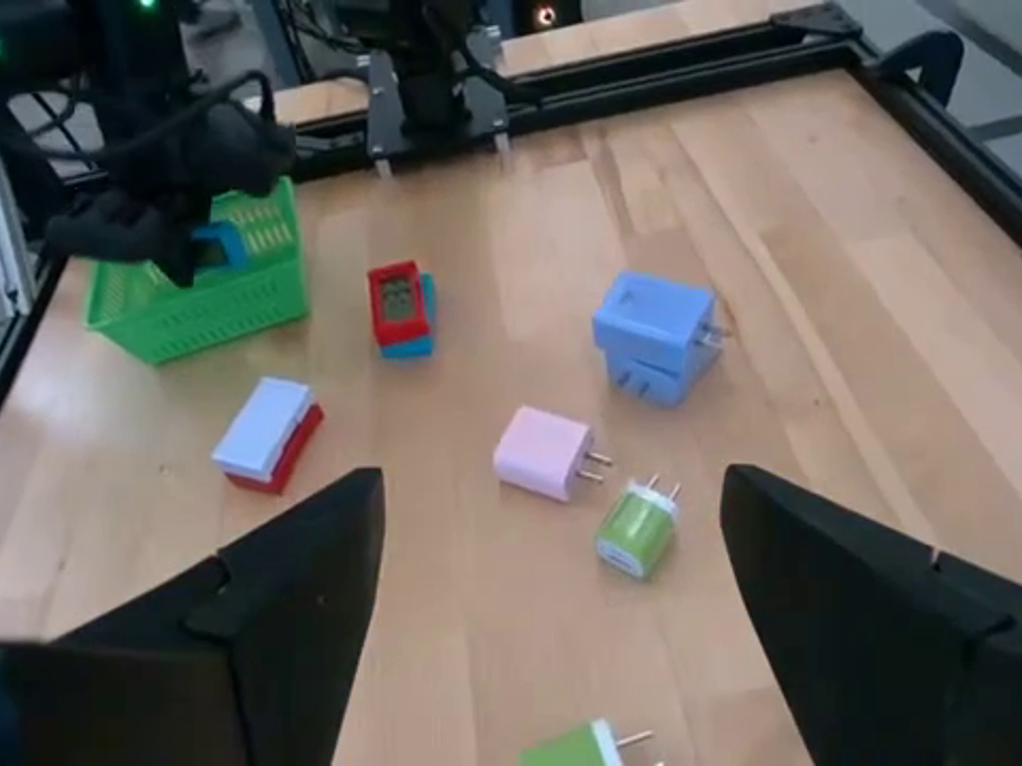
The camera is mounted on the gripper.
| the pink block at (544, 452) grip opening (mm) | 45 |
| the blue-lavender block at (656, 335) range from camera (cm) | 37.0 |
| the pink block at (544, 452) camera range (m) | 0.369 |
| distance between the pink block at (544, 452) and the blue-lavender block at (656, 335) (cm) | 8.7 |
